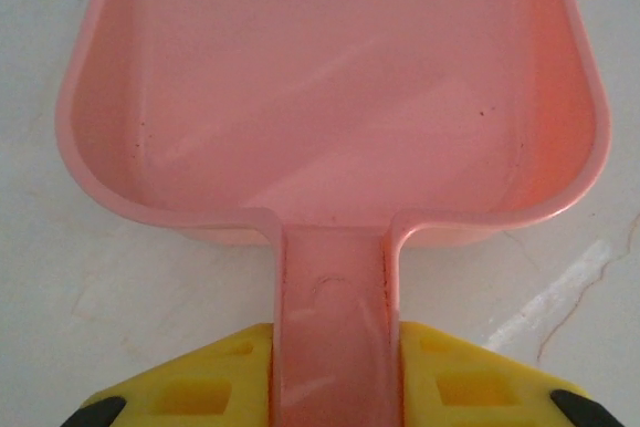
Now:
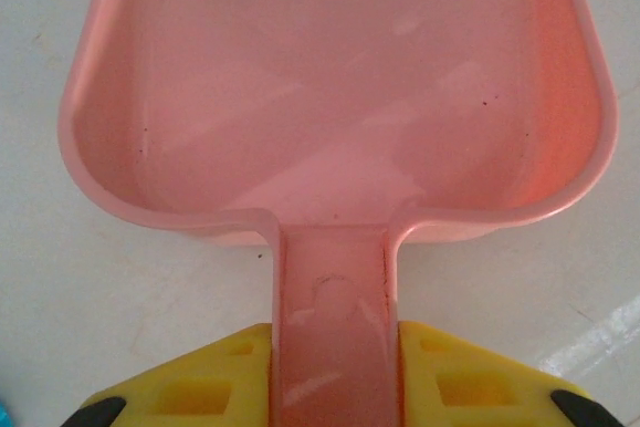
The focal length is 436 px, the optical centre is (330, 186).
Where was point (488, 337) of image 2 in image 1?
[431, 265]
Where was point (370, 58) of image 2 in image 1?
[309, 10]
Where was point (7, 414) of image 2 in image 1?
out of view
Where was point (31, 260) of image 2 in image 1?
out of view
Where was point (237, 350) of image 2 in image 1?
on the gripper
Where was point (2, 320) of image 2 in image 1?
out of view
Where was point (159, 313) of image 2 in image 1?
[104, 269]
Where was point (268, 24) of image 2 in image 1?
out of view
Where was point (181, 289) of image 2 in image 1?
[127, 243]
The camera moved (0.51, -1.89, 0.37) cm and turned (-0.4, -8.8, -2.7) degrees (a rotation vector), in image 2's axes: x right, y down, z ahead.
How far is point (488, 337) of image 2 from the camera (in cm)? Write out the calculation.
In image 1: (431, 265)
Lens distortion: small
Corrected for the turn = (431, 265) rotated by (0.4, 8.8, 2.7) degrees = (501, 272)
Parallax in y = 272 - 337 = -65 px
Pixels from centre = 272 - 186 = 86 px
Depth = (focal length · move down - pixels from centre · move ahead) / parallax = (436 · (-1.89) - 86 · 0.37) / (-65) = (-824.04 - 31.82) / (-65) = -855.86 / (-65) = 13.2 cm
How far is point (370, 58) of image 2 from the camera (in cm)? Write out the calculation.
In image 1: (309, 10)
Lens distortion: small
Corrected for the turn = (309, 10) rotated by (0.4, 8.8, 2.7) degrees = (385, 6)
Parallax in y = 6 - 58 = -52 px
Pixels from centre = 6 - 186 = -180 px
Depth = (focal length · move down - pixels from centre · move ahead) / parallax = (436 · (-1.89) - (-180) · 0.37) / (-52) = (-824.04 - (-66.6)) / (-52) = -757.44 / (-52) = 14.6 cm
